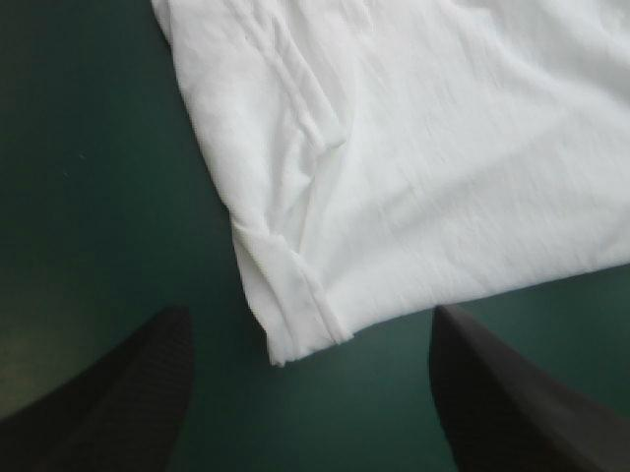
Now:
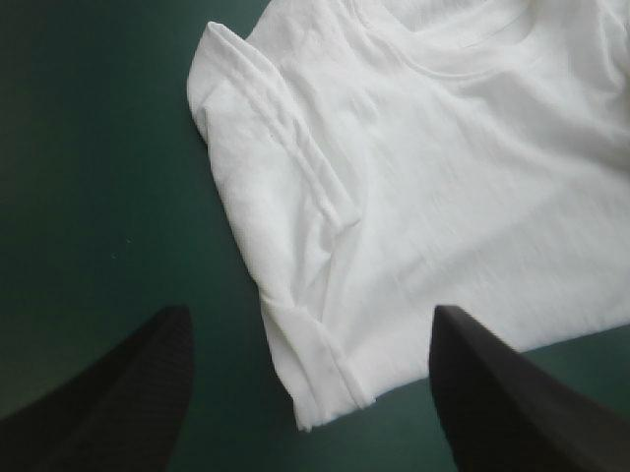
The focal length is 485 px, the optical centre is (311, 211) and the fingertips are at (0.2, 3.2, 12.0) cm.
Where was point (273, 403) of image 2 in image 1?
[245, 336]
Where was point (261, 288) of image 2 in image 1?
[232, 213]
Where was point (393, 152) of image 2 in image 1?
[385, 66]
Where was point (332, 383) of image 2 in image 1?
[308, 317]
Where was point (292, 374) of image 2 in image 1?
[266, 306]
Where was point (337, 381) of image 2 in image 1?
[314, 315]
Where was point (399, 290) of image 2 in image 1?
[384, 222]
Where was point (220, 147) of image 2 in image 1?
[185, 49]
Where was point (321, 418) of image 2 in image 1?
[295, 353]
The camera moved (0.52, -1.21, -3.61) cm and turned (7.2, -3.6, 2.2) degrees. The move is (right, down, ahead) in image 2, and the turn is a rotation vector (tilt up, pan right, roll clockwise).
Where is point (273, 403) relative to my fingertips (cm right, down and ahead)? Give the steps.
Same point in image 1: (245, 336)
Lens distortion: small
With the camera's turn undone = (245, 336) rotated by (-7.2, 3.6, -2.2) degrees = (280, 404)
Parallax in x = 280 − 273 = 7 px, too small to triangulate
Depth ≈ 30.7 cm
Right of the camera = (x − centre x) × depth / focal length = (273 − 311) × 30.7 / 485 = -2.4 cm
Down from the camera = (y − centre y) × depth / focal length = (403 − 211) × 30.7 / 485 = 12.2 cm
From the fingertips = (right, down, depth) − fingertips = (-2.4, 12.2, 30.7) − (0.2, 3.2, 12.0) = (-2.6, 9.0, 18.7) cm
Between the fingers? no
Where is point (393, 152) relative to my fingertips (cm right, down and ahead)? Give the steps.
Same point in image 1: (385, 66)
Lens distortion: small
With the camera's turn undone = (385, 66) rotated by (-7.2, 3.6, -2.2) degrees = (410, 126)
Parallax in y = 126 − 152 = -26 px
Pixels from centre = 126 − 211 = -85 px
Depth = (focal length × move down − pixels from centre × move ahead) / parallax = (485 × (-1.21) − (-85) × (-3.61)) / (-26) = (-586.85 − 306.85) / (-26) = -893.7 / (-26) = 34.4 cm
Right of the camera = (x − centre x) × depth / focal length = (393 − 311) × 34.4 / 485 = 5.8 cm
Down from the camera = (y − centre y) × depth / focal length = (152 − 211) × 34.4 / 485 = -4.2 cm
From the fingertips = (right, down, depth) − fingertips = (5.8, -4.2, 34.4) − (0.2, 3.2, 12.0) = (5.6, -7.4, 22.4) cm
Between the fingers? no
